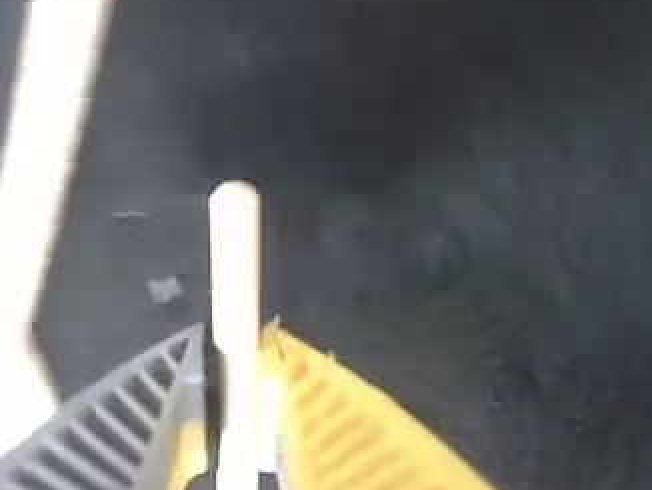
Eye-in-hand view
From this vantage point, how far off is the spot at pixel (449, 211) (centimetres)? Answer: 14.7 centimetres
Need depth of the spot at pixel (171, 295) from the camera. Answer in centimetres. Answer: 15.4 centimetres
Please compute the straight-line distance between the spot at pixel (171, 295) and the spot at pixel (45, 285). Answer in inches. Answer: 0.9 inches
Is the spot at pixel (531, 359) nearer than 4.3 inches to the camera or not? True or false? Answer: false
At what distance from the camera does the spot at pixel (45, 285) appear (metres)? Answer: 0.153 metres
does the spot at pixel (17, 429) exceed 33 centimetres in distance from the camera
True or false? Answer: false
